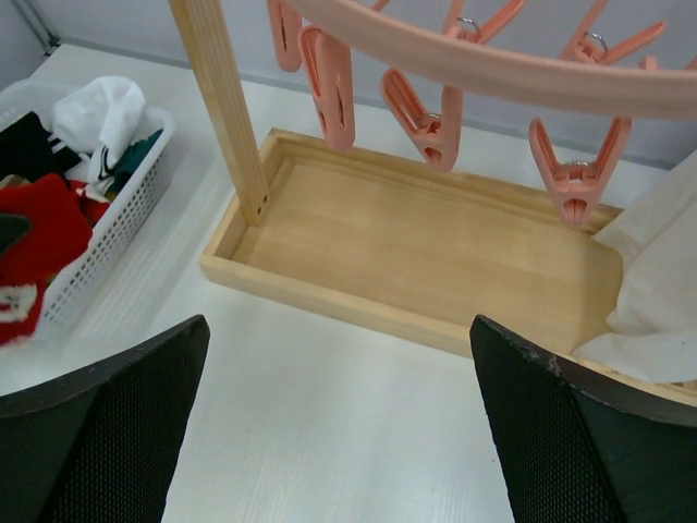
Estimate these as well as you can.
What's the distance from my viewpoint to the wooden stand seen at x=425, y=256? [centimeters] Digits only.
Answer:
56.9
Range to the spot at x=35, y=72? [centimeters] Digits only.
Answer:
77.0
Need depth of the spot at x=614, y=77 from the camera. [centimeters] Digits only.
Answer:
12.8
So how far away from us is the spot at x=142, y=235 in this picture? [centimeters] Digits only.
Answer:
59.3
Compute the depth of the spot at x=667, y=432 in camera coordinates. [centimeters] Digits only.
Answer:
6.0
The wooden stand seen at x=425, y=256 and the spot at x=112, y=51: distance? [centimeters] Digits only.
Answer:
71.1
